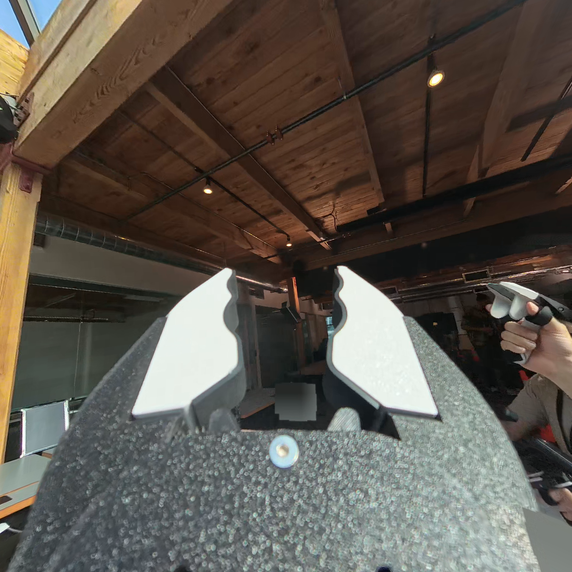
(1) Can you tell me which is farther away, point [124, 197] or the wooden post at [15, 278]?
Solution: point [124, 197]
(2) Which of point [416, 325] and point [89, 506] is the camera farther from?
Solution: point [416, 325]
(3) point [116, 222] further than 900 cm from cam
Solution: no
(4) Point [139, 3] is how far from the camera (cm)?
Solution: 112.2 cm
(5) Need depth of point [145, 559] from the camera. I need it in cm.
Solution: 3.7 cm
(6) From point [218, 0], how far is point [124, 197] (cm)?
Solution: 286.5 cm
